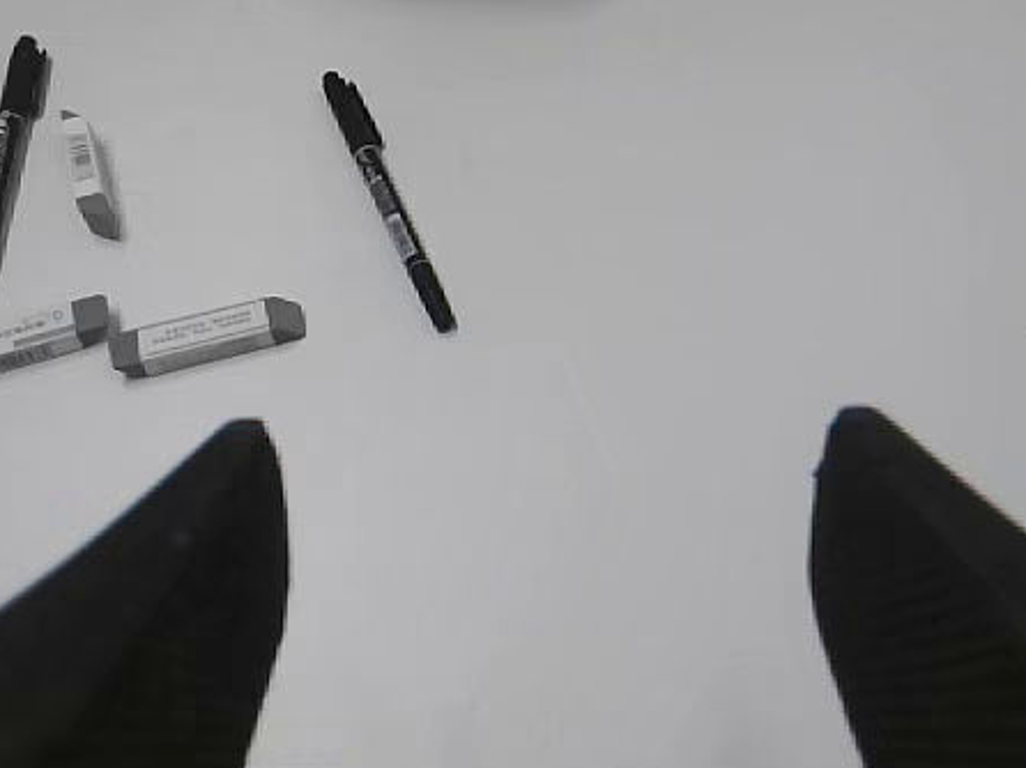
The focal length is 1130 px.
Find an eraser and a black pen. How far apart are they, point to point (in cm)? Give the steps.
Eraser: pixel (203, 339), depth ≈ 39.3 cm
Black pen: pixel (362, 134), depth ≈ 45.4 cm
Offset across the image ≈ 9.0 cm
Depth offset = 45.4 - 39.3 = 6.1 cm
Straight-line distance = sqrt(offset across the image^2 + depth offset^2) = sqrt(9.0^2 + 6.1^2) = 10.9 cm
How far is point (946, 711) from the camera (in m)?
0.088
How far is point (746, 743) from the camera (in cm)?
32.1
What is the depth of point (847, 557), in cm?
11.0
